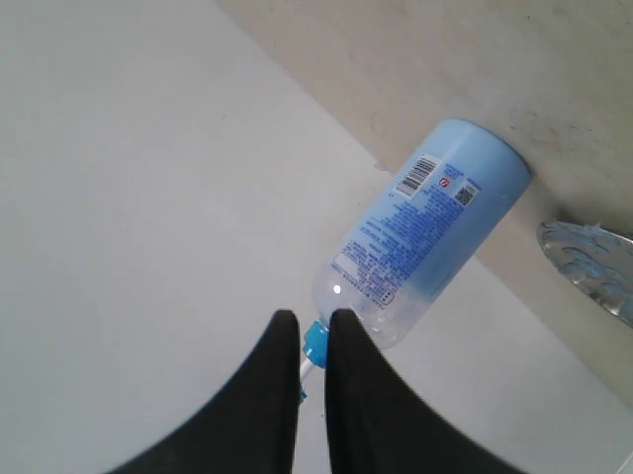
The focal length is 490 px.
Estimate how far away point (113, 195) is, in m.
0.586
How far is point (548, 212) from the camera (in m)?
0.421
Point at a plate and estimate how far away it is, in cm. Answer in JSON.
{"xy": [592, 263], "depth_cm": 43.7}
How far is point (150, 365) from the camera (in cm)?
62.5
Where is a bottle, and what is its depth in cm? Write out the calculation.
Location: (435, 223)
Edge pixels: (357, 223), (442, 293)
Apparent span = sqrt((442 - 357)^2 + (293 - 223)^2) = 110 px
Real span ≈ 8.4 cm
Distance = focal length * real span / apparent span = 490 * 8.4 / 110 = 37.4 cm
